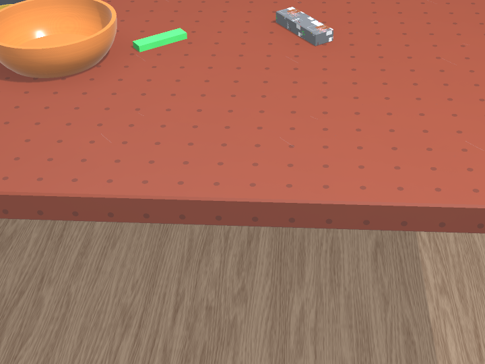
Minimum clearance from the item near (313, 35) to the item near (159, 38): 11.4 cm
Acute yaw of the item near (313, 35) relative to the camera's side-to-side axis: 58 deg
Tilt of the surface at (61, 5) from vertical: 7 deg
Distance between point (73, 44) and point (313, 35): 27.0 cm
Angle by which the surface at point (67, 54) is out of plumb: 8 deg
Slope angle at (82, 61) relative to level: 65 deg
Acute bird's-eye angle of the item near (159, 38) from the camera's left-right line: 33 deg
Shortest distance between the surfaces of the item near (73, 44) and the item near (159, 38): 2.2 cm
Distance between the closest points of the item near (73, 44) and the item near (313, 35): 19.4 cm
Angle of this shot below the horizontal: 35 deg
